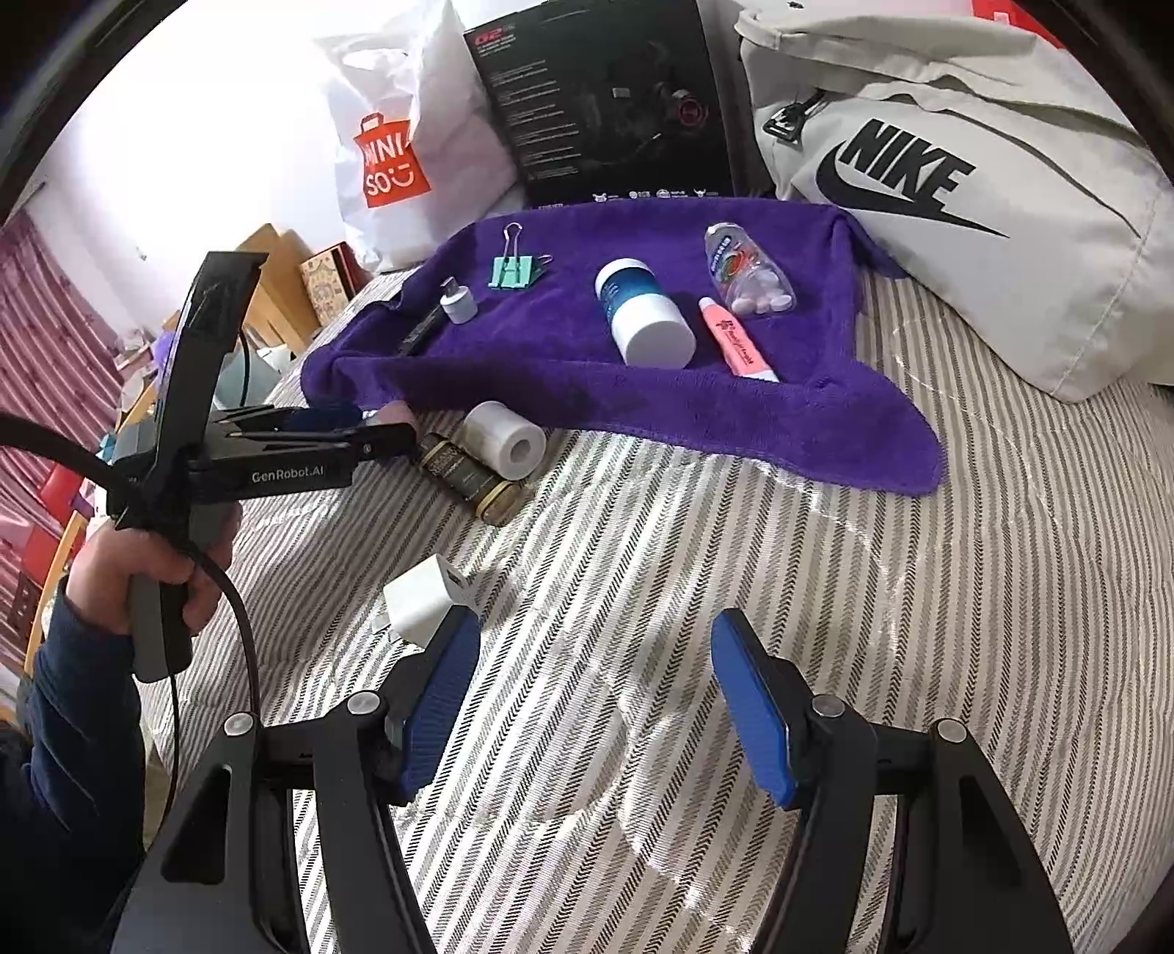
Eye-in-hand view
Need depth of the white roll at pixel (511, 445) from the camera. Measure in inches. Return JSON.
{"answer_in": 7.8}
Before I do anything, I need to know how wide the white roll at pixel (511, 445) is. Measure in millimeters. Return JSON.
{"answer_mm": 26}
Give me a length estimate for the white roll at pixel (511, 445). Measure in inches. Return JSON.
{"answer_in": 1.6}
